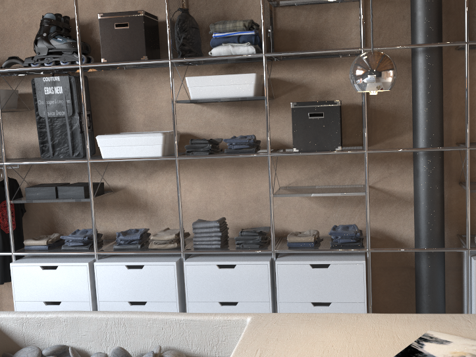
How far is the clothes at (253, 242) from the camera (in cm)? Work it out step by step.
Edge pixels: (235, 241), (270, 240)
True size: about 21.9 cm
Size in the image = sqrt((270 - 235)^2 + (241 - 240)^2) = 35 px
Focal length: about 580 px
Depth = focal length * true size / size in the image = 580 * 21.9 / 35 = 362.9 cm
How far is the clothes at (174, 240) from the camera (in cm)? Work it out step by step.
Edge pixels: (151, 238), (190, 236)
True size: about 25.0 cm
Size in the image = sqrt((190 - 151)^2 + (238 - 236)^2) = 39 px
Depth = focal length * true size / size in the image = 580 * 25.0 / 39 = 371.8 cm
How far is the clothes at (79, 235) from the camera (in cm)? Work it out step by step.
Edge pixels: (61, 236), (102, 235)
True size: about 26.6 cm
Size in the image = sqrt((102 - 61)^2 + (236 - 235)^2) = 41 px
Depth = focal length * true size / size in the image = 580 * 26.6 / 41 = 376.3 cm
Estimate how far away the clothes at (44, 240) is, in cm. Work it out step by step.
Edge pixels: (23, 243), (60, 237)
True size: about 24.4 cm
Size in the image = sqrt((60 - 23)^2 + (243 - 237)^2) = 37 px
Depth = focal length * true size / size in the image = 580 * 24.4 / 37 = 382.5 cm
